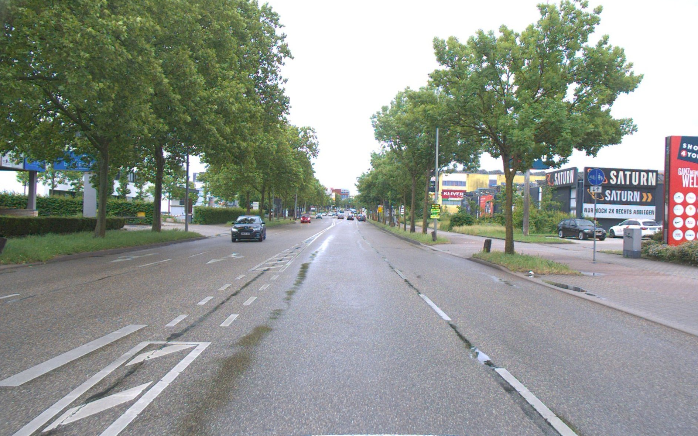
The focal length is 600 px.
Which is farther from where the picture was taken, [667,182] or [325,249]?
[325,249]

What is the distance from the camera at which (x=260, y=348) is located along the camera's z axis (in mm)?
6851

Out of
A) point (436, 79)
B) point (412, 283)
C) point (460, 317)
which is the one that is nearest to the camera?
point (460, 317)

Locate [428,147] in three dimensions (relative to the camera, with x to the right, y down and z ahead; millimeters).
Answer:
(5538, -4687, 41685)

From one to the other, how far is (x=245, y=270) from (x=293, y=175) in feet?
159

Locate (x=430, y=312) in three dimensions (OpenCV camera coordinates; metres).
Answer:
(1.33, 1.46, 9.72)

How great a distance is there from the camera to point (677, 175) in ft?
72.0

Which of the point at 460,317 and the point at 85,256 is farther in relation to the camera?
the point at 85,256

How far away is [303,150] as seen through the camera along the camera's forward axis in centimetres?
7174

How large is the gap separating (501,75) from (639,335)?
42.1 feet

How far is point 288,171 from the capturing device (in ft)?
211

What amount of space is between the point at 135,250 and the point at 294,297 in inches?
659

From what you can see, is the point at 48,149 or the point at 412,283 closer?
the point at 412,283

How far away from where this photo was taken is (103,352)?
21.8 ft

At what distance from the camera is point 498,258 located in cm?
2002

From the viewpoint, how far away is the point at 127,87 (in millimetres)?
20293

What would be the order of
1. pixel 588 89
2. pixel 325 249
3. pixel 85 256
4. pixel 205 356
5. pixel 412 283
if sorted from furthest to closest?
pixel 325 249 > pixel 85 256 > pixel 588 89 > pixel 412 283 > pixel 205 356

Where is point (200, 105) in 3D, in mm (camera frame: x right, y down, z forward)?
(-6195, -4497, 24947)

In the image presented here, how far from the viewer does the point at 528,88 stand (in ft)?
62.5

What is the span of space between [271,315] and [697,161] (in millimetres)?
19315

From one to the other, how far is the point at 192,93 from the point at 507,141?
12.8m

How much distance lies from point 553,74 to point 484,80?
8.39 ft

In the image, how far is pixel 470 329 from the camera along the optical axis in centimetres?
823
